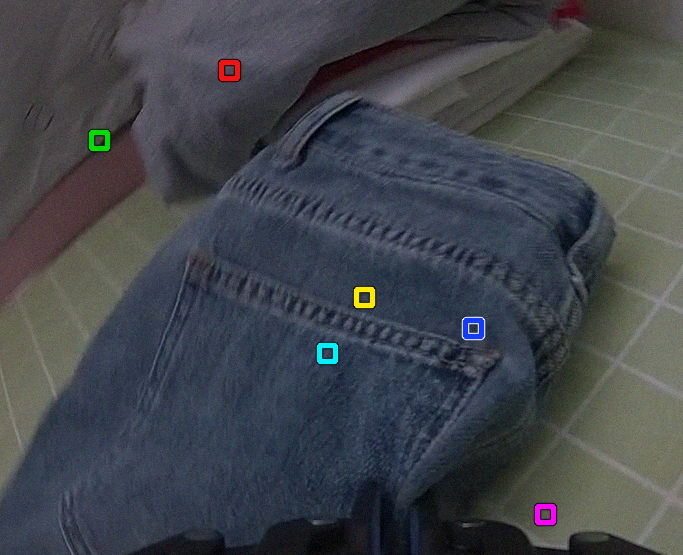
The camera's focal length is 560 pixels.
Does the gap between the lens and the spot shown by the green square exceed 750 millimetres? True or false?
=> false
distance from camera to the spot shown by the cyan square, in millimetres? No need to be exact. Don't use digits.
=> one hundred eighty-four millimetres
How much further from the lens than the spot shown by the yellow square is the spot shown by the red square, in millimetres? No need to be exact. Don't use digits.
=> ninety-nine millimetres
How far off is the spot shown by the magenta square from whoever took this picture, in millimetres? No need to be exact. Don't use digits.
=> one hundred sixty-four millimetres
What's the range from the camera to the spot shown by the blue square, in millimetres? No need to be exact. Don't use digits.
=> one hundred sixty-nine millimetres
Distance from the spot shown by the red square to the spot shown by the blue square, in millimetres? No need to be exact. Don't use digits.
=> two hundred three millimetres
